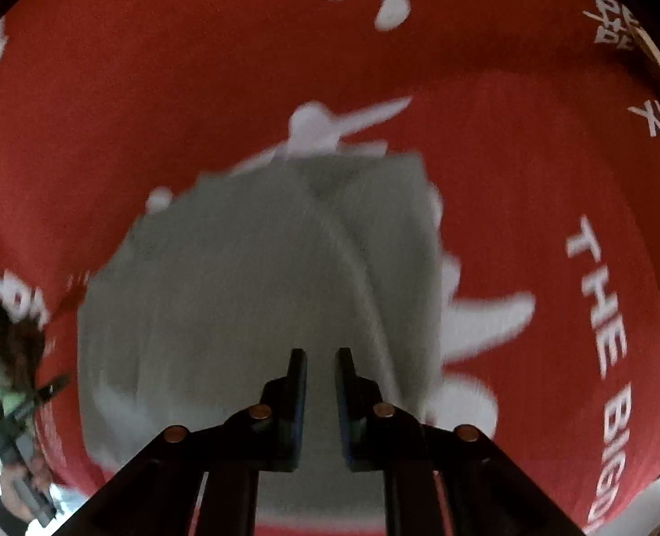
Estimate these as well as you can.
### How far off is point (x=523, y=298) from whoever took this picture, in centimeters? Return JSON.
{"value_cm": 14.6}

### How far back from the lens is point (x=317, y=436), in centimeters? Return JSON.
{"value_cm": 15.7}

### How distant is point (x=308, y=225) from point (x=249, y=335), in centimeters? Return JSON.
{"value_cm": 8.8}

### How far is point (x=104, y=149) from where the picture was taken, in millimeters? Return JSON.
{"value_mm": 197}

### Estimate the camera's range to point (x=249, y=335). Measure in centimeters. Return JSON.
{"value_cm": 18.7}

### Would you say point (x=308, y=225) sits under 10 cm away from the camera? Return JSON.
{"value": false}

